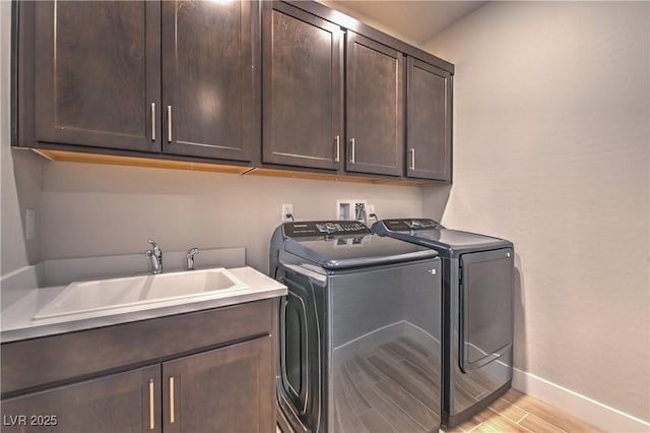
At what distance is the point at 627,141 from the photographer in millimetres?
1489

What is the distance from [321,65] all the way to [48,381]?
1.83m

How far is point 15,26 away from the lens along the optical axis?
0.98 m

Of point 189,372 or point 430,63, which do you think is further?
point 430,63

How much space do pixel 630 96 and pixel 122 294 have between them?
282cm

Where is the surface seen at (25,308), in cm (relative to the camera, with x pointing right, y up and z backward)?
(-101, -31, -92)

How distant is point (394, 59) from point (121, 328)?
2179 mm

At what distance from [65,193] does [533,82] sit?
9.36 ft

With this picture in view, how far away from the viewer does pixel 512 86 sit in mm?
1966

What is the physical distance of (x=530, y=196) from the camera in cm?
188

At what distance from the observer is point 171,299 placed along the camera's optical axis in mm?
986

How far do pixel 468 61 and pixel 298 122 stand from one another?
5.45ft

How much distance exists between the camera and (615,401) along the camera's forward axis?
60.2 inches

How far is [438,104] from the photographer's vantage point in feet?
7.27

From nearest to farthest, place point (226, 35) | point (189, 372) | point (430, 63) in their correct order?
point (189, 372)
point (226, 35)
point (430, 63)

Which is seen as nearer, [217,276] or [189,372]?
[189,372]

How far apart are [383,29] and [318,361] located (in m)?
2.63

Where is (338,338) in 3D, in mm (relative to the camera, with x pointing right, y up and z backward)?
(61, -542, -1198)

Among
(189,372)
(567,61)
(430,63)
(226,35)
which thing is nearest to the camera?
(189,372)

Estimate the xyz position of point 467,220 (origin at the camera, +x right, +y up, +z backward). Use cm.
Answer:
(119, -3, -226)

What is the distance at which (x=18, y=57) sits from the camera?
0.98 metres

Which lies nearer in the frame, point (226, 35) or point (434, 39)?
point (226, 35)

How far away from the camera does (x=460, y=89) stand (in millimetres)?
2289
